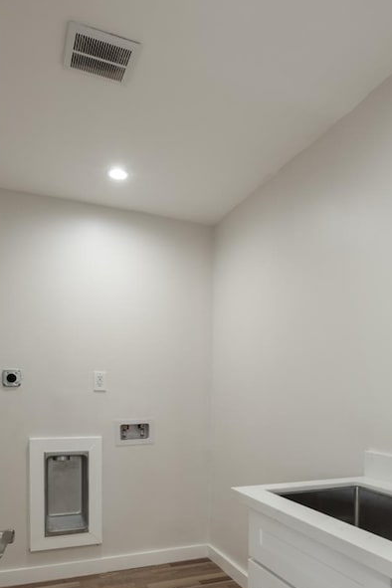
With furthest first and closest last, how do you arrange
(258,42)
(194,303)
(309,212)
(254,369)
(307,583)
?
(194,303) → (254,369) → (309,212) → (258,42) → (307,583)

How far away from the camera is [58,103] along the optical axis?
2.44 meters

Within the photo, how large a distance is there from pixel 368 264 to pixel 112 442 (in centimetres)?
228

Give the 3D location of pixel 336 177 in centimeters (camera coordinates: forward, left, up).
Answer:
(246, -69, 57)

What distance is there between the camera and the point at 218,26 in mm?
1868

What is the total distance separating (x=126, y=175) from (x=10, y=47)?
1.23 meters

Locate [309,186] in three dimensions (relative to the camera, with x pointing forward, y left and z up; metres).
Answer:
(2.70, -0.61, 0.57)

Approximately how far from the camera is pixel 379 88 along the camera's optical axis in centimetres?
217

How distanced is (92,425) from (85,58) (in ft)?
7.76

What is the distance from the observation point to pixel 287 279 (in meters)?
2.85

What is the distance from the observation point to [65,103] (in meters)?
2.43

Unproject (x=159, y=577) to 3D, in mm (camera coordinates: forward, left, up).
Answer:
(3312, 241, -1896)

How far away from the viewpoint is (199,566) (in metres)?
3.49

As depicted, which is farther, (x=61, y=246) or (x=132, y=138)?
(x=61, y=246)

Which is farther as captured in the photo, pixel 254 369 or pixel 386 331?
pixel 254 369

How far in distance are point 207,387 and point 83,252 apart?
136 cm

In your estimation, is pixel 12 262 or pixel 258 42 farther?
pixel 12 262

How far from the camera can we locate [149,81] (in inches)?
87.5

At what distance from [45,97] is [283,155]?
125 centimetres

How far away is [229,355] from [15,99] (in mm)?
2034

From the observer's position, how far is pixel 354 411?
2.16m

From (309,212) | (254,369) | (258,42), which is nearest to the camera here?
(258,42)

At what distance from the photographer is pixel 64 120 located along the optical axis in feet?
8.50
